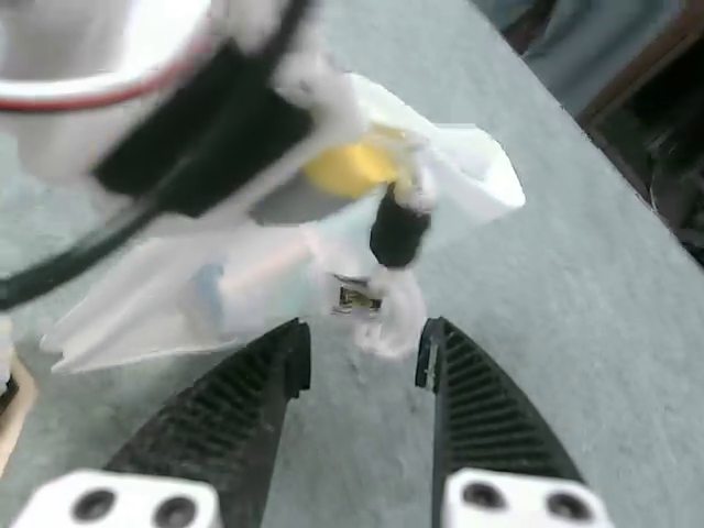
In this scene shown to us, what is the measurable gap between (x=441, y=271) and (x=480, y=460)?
28.0 centimetres

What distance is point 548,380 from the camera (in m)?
0.355

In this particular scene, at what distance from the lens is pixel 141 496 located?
0.071 metres

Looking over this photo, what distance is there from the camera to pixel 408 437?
0.316m

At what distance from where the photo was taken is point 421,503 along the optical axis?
0.303 m

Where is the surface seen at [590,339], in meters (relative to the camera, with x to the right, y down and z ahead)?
(0.173, 0.057, 0.376)

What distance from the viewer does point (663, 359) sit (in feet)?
1.270

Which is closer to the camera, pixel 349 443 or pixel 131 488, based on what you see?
pixel 131 488

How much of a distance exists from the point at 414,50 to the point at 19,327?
1.161ft

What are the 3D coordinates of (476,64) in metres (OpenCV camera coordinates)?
(0.102, -0.176, 0.438)

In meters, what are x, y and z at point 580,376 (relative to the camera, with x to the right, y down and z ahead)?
(0.160, 0.082, 0.363)

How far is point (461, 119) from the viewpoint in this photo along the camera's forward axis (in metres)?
0.413

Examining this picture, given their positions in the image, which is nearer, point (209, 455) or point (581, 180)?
point (209, 455)

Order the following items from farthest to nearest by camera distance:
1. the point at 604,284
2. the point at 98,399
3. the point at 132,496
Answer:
the point at 604,284 > the point at 98,399 > the point at 132,496

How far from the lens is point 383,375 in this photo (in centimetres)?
32.5

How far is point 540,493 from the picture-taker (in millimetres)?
77

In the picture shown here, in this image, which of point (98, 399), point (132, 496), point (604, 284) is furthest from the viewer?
point (604, 284)

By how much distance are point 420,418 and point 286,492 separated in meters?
0.094

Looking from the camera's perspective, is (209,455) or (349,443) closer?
(209,455)

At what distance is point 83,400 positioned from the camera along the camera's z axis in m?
0.276

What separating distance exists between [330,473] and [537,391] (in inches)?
6.14

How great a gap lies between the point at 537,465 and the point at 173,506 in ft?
0.191

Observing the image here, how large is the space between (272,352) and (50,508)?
0.054 metres
